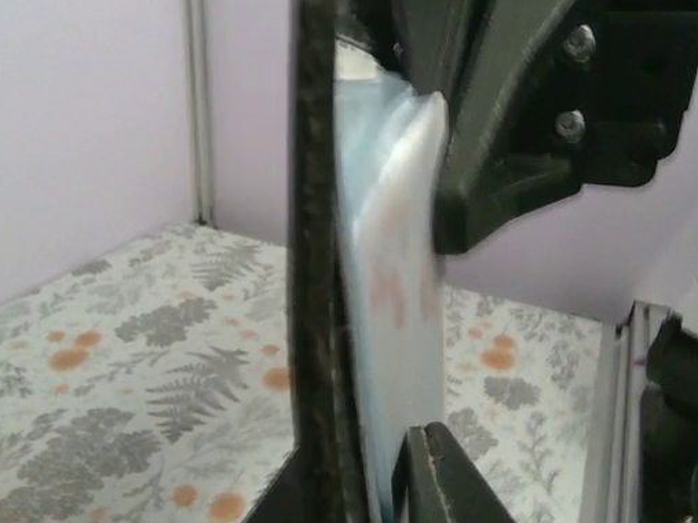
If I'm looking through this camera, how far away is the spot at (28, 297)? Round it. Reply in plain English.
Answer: 78 centimetres from the camera.
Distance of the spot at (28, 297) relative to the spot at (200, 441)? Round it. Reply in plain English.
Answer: Looks like 37 centimetres.
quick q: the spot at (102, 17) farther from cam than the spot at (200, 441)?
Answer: yes
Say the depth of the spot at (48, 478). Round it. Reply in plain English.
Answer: The depth is 52 centimetres.
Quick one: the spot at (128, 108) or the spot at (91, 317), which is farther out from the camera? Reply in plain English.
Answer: The spot at (128, 108), by depth.
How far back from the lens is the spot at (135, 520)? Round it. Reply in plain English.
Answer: It's 49 centimetres away.
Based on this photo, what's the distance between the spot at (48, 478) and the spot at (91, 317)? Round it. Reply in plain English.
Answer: About 26 centimetres.
